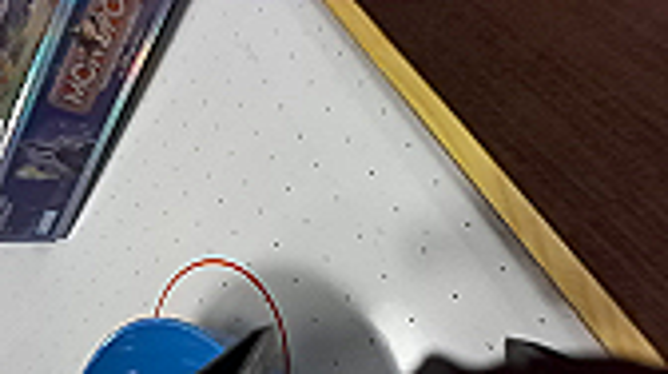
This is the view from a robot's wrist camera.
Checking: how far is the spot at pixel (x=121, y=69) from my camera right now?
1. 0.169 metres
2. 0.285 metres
2

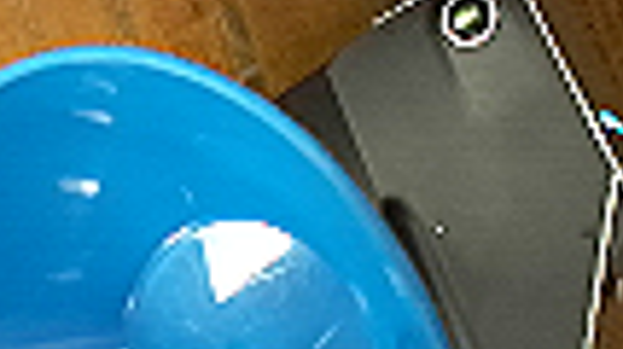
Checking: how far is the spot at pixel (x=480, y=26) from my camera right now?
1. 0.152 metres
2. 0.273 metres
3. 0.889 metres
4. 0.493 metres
4

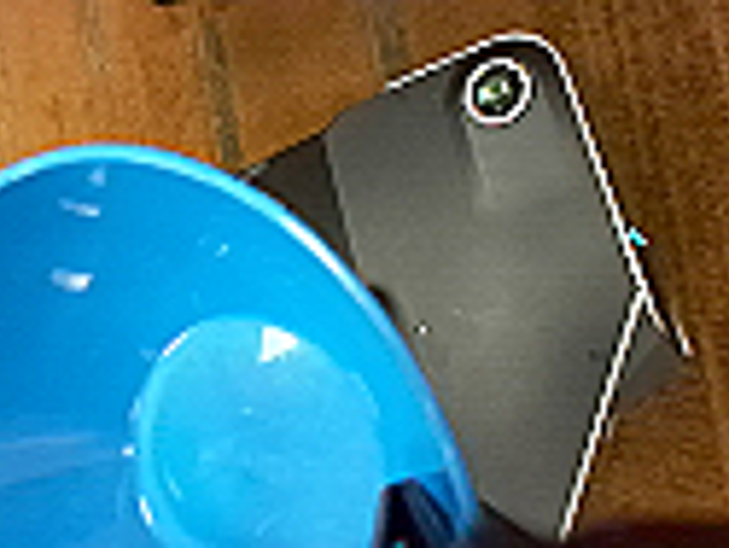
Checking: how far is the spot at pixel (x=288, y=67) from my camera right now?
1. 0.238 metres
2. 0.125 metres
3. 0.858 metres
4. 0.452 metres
3

